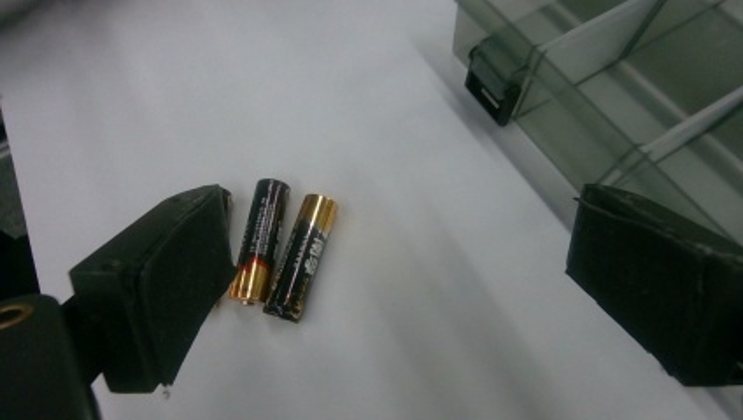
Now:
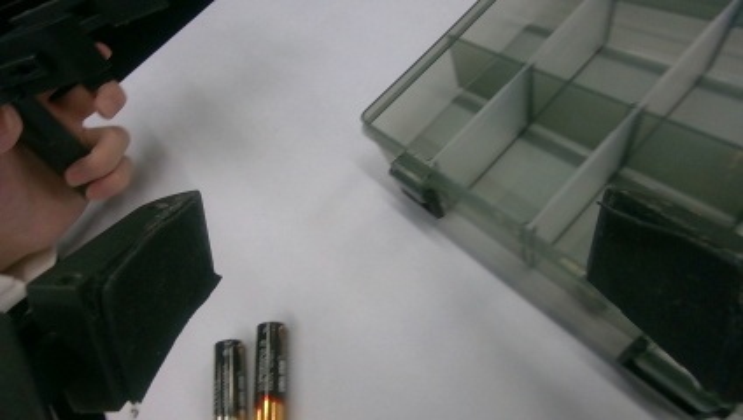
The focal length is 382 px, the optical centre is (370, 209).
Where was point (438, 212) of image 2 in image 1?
[505, 118]
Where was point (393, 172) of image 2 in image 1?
[475, 53]
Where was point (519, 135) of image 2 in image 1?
[606, 66]
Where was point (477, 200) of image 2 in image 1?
[584, 104]
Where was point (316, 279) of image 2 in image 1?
[336, 151]
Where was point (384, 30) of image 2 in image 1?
out of view
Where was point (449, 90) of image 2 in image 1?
out of view
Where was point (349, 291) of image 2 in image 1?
[374, 174]
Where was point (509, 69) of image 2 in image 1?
out of view
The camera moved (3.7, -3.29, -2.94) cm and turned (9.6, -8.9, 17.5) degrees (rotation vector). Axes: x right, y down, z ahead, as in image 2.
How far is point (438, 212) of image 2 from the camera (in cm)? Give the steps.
In image 1: (505, 118)
Lens distortion: small
Corrected for the turn = (505, 118) rotated by (-9.6, 8.9, -17.5) degrees = (543, 133)
Disparity in x = 543 - 438 = 105 px
Pixels from centre = 543 - 370 = 173 px
Depth = (focal length · move right - pixels from centre · move ahead) / disparity = (382 · 3.7 - 173 · (-2.94)) / 105 = (1413.4 - (-508.62)) / 105 = 1922.02 / 105 = 18.3 cm
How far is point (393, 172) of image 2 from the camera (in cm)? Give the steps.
In image 1: (475, 53)
Lens distortion: small
Corrected for the turn = (475, 53) rotated by (-9.6, 8.9, -17.5) degrees = (490, 85)
Disparity in x = 490 - 393 = 97 px
Pixels from centre = 490 - 370 = 120 px
Depth = (focal length · move right - pixels from centre · move ahead) / disparity = (382 · 3.7 - 120 · (-2.94)) / 97 = (1413.4 - (-352.8)) / 97 = 1766.2 / 97 = 18.2 cm
